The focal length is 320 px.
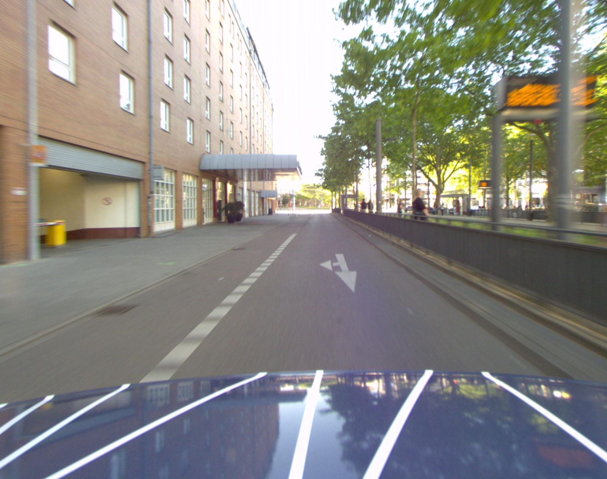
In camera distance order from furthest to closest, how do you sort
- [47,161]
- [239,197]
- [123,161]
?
[239,197], [123,161], [47,161]

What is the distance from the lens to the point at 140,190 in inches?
696

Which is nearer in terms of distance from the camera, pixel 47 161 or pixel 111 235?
pixel 47 161

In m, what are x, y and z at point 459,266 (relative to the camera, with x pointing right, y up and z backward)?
(2.96, -0.50, -5.97)

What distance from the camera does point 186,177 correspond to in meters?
22.5

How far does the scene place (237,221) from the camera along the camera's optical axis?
3172 centimetres

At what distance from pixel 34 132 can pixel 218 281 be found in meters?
7.91

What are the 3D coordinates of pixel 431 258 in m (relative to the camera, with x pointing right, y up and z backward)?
(3.04, -0.43, -7.48)

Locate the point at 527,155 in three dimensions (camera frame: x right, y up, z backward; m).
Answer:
(30.66, 11.44, -41.46)

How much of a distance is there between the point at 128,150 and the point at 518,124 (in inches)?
611

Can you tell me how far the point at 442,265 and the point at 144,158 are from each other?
15290mm

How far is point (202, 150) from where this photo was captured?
2484cm

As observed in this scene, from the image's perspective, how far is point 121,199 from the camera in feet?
54.9

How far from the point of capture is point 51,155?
1110 centimetres

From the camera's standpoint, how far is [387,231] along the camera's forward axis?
12580mm

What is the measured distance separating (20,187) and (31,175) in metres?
0.44

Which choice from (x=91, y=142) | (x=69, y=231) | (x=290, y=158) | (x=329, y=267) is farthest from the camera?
(x=290, y=158)

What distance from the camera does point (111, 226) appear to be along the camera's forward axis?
54.7ft

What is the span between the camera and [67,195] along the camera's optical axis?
16.0 meters

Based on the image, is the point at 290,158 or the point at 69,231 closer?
the point at 69,231

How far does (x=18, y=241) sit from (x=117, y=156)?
571 centimetres

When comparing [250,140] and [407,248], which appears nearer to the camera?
[407,248]

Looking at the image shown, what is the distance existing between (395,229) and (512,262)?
22.9 ft
